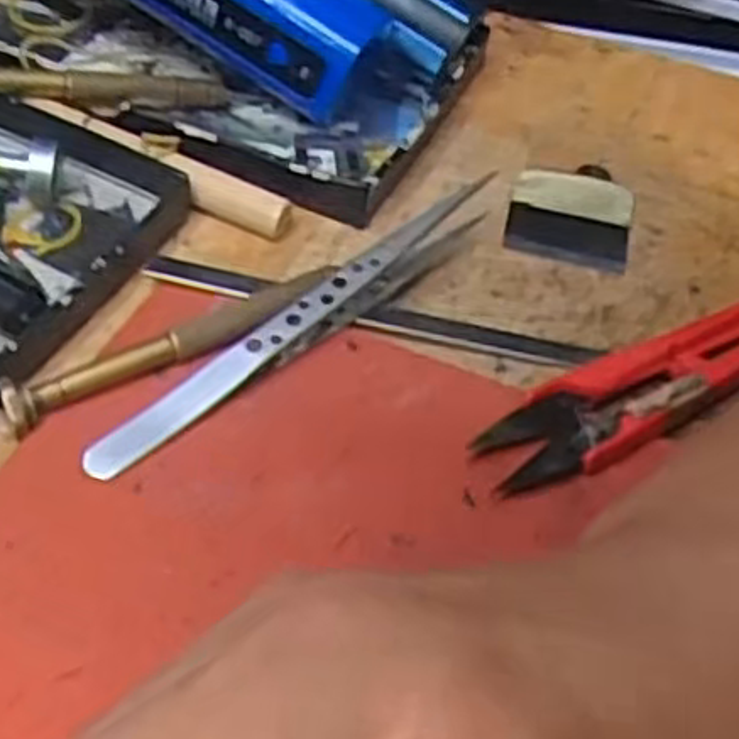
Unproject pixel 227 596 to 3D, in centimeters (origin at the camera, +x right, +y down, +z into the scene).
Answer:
(-2.9, 4.7, 23.4)

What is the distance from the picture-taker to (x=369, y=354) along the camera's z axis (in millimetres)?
282

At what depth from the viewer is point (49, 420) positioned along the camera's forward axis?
0.257 meters

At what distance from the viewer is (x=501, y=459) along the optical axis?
26.1 centimetres

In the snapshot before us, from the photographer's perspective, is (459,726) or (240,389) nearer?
(459,726)

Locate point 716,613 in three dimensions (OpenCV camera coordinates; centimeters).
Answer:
(5.3, 3.7, 17.5)

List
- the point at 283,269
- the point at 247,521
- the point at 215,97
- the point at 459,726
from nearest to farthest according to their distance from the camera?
the point at 459,726, the point at 247,521, the point at 283,269, the point at 215,97

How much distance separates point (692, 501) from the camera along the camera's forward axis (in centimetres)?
20.4

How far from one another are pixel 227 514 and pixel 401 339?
7.1 centimetres

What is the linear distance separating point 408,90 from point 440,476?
15.7cm

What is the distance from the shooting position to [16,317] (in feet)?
0.887

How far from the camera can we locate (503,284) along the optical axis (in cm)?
31.2

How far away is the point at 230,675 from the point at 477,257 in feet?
0.621

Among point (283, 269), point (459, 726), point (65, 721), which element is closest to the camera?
point (459, 726)

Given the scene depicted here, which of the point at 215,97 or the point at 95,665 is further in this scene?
the point at 215,97

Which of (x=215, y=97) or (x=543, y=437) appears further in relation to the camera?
(x=215, y=97)

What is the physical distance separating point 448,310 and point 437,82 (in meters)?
0.095

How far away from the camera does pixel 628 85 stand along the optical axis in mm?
382

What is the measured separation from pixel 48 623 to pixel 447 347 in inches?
4.77

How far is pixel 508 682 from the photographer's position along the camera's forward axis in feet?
0.468

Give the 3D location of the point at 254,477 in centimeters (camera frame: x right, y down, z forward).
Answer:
(-2.6, 2.4, 25.4)

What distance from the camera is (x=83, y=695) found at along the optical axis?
0.216 metres

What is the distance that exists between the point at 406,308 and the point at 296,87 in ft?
0.265
